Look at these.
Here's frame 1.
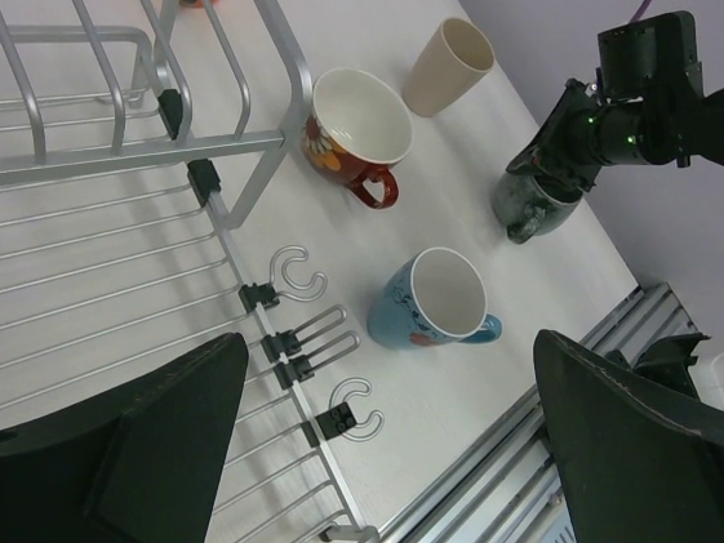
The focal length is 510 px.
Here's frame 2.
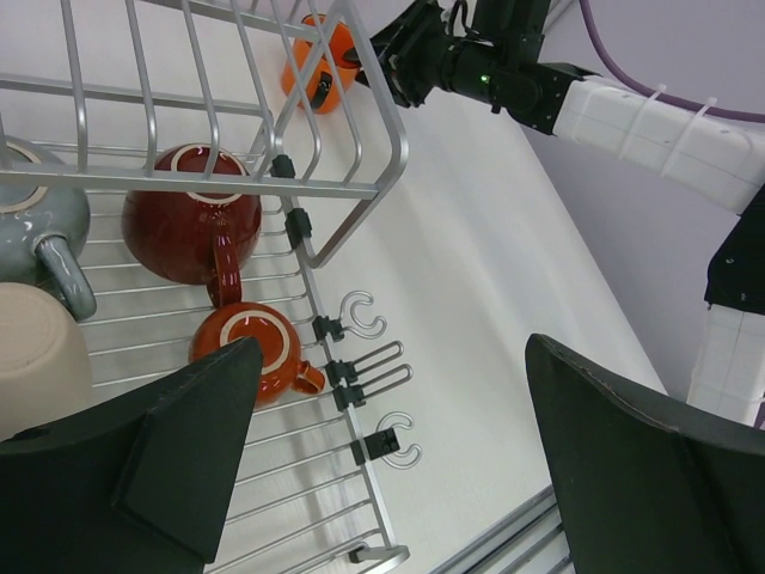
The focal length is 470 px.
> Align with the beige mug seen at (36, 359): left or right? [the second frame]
left
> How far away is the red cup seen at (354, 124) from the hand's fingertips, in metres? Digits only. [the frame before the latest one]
0.443
